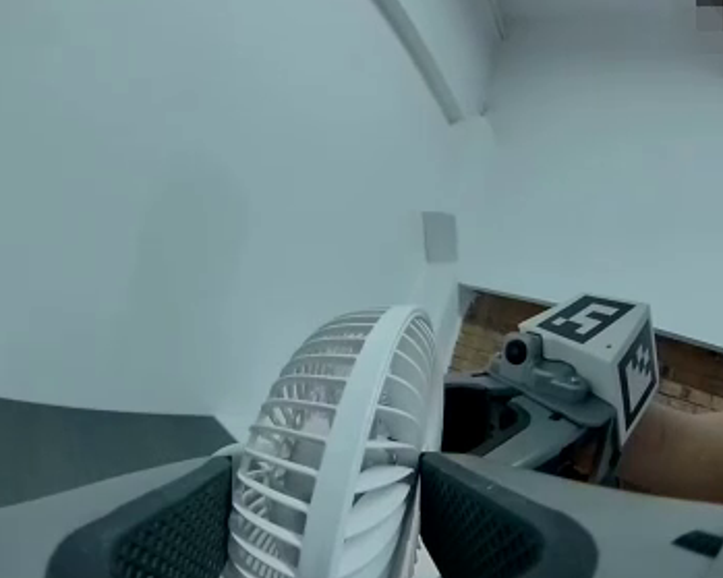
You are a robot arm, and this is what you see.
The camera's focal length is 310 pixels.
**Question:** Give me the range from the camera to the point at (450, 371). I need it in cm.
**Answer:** 142.8 centimeters.

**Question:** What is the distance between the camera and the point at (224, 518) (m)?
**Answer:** 0.068 meters.

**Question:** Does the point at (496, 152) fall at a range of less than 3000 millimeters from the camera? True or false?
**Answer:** True.

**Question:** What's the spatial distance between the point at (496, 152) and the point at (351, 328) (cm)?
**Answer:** 163.9 centimeters.

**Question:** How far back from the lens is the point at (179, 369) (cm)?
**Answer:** 62.4 centimeters.

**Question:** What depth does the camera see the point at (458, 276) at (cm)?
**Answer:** 138.1 centimeters.

